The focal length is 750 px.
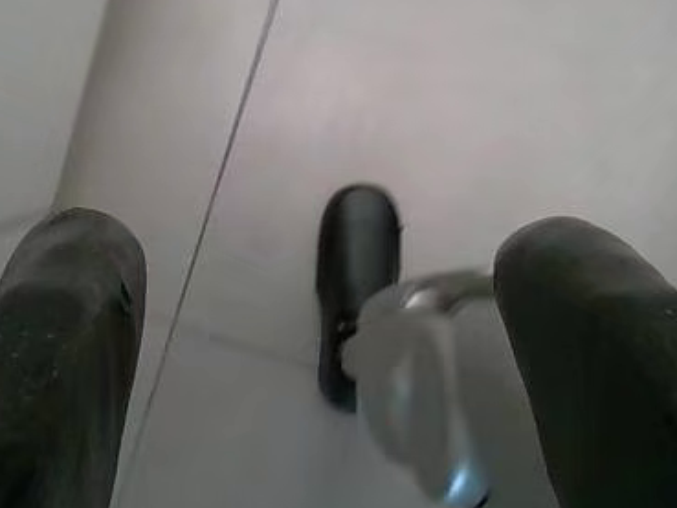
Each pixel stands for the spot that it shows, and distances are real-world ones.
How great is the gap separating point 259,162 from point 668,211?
1.165ft

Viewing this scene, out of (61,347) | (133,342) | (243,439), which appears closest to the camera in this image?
(61,347)

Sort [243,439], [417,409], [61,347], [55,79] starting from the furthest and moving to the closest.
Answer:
[243,439], [55,79], [417,409], [61,347]

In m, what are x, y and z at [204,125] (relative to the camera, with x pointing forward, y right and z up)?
(0.613, -0.112, 0.107)

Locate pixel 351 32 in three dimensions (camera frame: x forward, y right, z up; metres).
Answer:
(0.616, 0.010, 0.184)

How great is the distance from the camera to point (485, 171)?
647 millimetres

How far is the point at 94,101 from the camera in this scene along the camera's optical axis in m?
0.597

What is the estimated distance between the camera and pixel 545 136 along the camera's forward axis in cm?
64.7

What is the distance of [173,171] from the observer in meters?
0.615

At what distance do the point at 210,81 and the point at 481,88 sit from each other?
0.747ft

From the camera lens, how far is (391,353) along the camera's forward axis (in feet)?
1.196

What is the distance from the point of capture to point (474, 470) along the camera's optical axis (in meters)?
0.280

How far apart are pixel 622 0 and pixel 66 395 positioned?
669mm

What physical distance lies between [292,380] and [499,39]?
34.2 centimetres

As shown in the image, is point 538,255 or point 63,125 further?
point 63,125

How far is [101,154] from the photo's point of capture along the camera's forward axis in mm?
604

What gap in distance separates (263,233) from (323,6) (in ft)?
0.644

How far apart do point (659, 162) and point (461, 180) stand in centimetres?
17.1

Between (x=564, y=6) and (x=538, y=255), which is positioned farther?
(x=564, y=6)

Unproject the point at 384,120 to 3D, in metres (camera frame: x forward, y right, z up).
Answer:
(0.632, 0.038, 0.113)

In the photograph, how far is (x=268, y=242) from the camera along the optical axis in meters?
0.640

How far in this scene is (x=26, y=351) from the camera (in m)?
0.065

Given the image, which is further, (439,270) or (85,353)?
(439,270)
